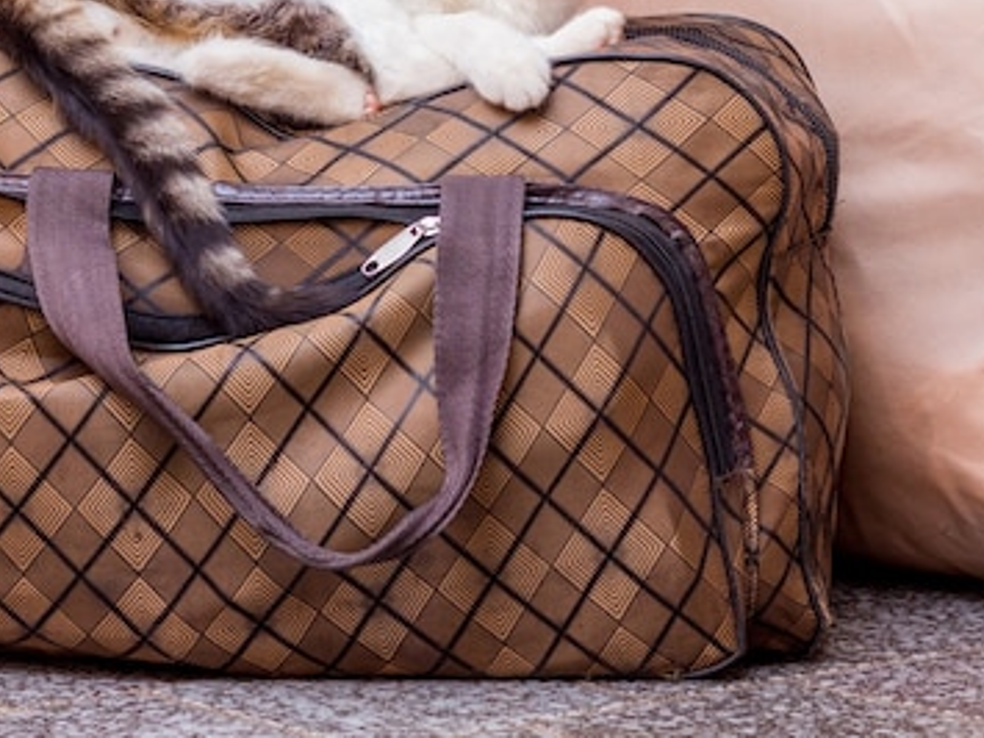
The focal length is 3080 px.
distance camera to the zipper at <383, 262> (centimetres)	134
the bag handle at <455, 342> camera depth (centimetres)	131
